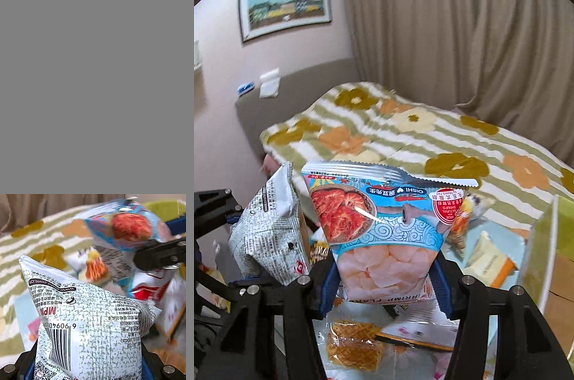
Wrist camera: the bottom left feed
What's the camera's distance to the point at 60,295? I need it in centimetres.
8.8 centimetres.
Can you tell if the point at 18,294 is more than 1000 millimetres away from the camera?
No.
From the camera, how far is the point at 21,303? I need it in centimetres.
37.8 centimetres.
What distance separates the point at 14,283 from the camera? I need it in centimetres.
69.0 centimetres.
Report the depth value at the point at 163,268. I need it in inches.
5.1 inches.
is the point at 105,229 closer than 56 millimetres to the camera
No.
